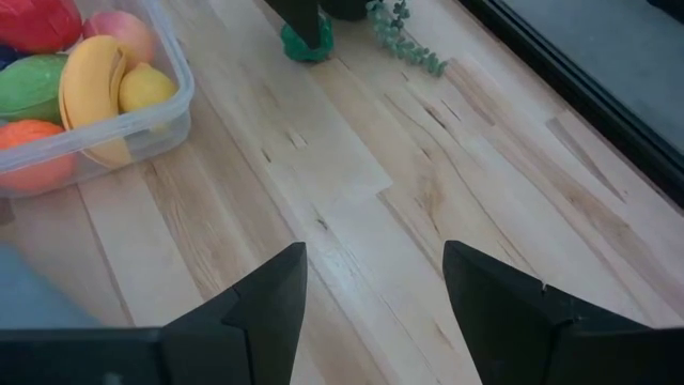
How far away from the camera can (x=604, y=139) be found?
352 mm

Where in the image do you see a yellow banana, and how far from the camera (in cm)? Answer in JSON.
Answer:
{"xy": [87, 79], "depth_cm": 23.9}

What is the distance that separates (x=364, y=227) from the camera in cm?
27.9

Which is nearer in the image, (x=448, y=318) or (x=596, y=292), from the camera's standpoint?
(x=448, y=318)

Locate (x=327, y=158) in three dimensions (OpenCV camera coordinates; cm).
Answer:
(-1.4, -3.1, 30.3)

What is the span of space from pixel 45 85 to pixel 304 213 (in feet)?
0.682

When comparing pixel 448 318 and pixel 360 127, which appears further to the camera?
pixel 360 127

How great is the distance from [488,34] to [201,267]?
39.4cm

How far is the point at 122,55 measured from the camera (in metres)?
0.260

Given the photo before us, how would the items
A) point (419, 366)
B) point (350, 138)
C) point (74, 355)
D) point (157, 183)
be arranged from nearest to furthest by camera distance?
point (74, 355) → point (419, 366) → point (157, 183) → point (350, 138)

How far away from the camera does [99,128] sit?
0.212 metres

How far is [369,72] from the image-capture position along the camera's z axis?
0.354m

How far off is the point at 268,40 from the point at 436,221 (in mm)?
249

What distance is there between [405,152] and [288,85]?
0.130 m

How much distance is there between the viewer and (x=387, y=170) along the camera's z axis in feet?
1.001

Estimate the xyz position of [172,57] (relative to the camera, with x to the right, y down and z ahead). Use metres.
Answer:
(-0.123, -0.099, 0.248)

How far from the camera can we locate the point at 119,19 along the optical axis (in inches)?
11.25

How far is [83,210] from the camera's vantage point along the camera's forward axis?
258 mm
